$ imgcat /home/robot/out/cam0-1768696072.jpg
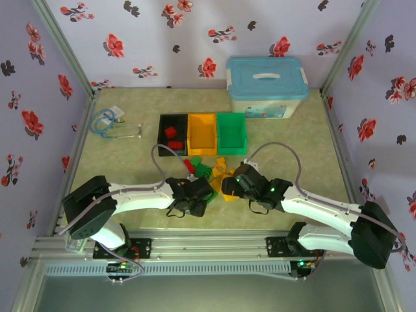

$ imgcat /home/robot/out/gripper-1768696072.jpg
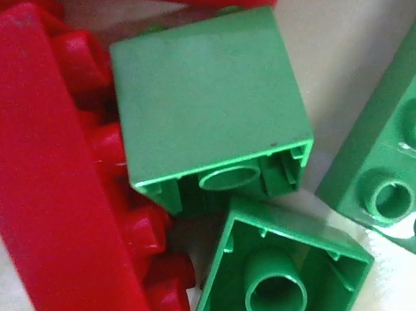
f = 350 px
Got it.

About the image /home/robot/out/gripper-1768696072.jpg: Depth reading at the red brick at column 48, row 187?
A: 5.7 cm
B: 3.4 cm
A

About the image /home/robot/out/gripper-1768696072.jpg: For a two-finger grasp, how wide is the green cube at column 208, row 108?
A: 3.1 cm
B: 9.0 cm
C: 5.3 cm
A

